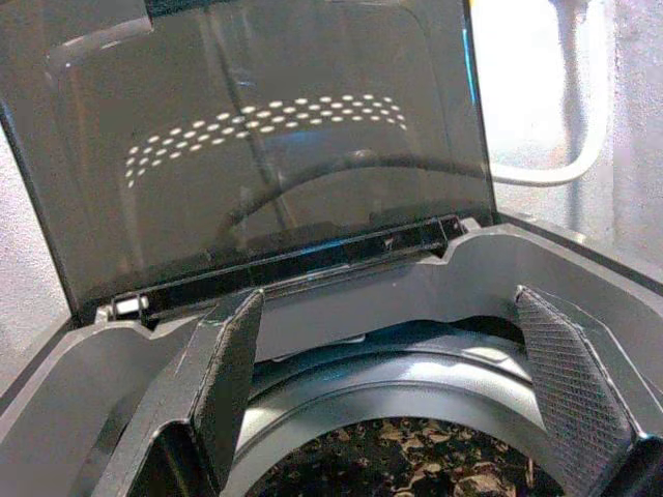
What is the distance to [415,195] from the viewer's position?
42.8 cm

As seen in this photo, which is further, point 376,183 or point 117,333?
point 376,183

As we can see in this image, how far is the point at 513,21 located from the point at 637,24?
0.595ft

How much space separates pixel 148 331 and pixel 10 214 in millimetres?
289

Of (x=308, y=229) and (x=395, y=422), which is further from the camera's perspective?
(x=395, y=422)

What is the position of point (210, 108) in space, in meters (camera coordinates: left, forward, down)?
(0.110, 0.373, -0.125)

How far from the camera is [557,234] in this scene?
35.1 centimetres

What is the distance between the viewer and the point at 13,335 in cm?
53.3

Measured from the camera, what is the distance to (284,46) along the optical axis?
36.6 centimetres

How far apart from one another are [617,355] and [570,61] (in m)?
0.693

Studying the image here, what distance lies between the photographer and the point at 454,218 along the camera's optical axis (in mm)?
423

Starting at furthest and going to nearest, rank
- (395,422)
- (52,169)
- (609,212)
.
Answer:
(609,212) > (395,422) > (52,169)

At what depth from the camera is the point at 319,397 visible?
489mm

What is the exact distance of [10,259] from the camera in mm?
518

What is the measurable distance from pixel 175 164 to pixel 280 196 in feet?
0.328

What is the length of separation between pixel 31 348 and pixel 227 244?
0.179 m

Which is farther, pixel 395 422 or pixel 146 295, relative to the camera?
pixel 395 422

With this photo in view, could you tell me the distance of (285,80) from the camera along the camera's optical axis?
0.377 metres

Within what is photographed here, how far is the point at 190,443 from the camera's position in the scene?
0.226 ft

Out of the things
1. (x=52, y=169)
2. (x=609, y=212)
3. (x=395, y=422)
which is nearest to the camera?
(x=52, y=169)

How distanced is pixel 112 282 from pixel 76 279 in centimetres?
3.0

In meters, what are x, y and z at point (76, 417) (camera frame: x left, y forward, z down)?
(0.191, 0.307, 0.127)

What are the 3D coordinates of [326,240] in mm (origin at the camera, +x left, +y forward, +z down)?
(7, 420, -6)
